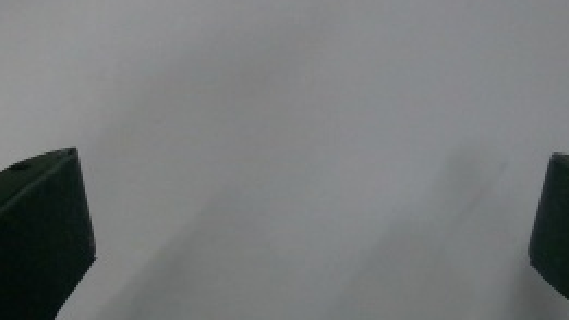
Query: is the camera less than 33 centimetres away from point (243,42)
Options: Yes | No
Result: Yes
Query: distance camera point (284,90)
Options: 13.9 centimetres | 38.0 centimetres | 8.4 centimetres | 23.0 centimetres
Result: 13.9 centimetres
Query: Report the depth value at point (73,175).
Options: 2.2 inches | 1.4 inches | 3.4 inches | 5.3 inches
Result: 3.4 inches
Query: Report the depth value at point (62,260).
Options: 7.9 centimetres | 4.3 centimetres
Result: 7.9 centimetres
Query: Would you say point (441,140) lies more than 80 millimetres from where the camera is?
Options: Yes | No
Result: Yes
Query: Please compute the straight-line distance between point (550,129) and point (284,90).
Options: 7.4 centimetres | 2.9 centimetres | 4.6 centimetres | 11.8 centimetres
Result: 7.4 centimetres
